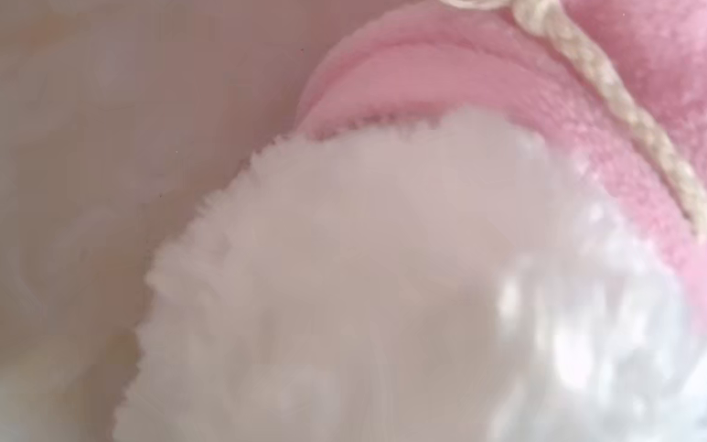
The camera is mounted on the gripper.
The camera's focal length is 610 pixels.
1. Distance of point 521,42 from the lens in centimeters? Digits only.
8.6
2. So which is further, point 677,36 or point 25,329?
point 25,329
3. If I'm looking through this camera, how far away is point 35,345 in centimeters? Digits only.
12.2
